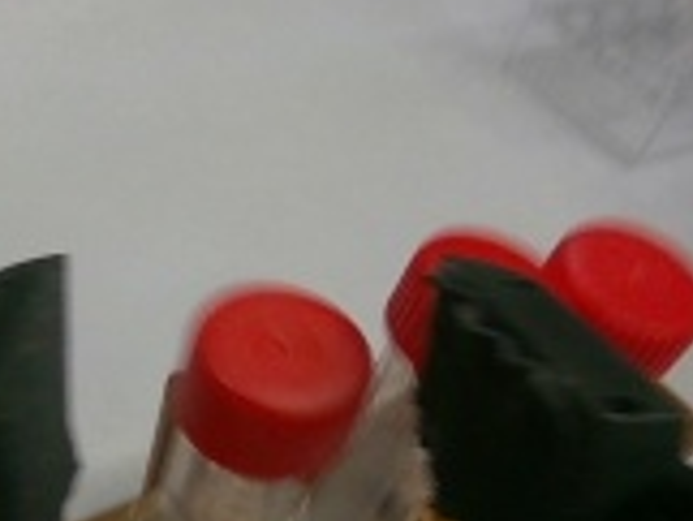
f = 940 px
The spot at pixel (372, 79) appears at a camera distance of 16.4 inches.
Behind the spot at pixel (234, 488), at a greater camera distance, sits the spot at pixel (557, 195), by 11.3 inches.
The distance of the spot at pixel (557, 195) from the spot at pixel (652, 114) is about 3.7 inches.
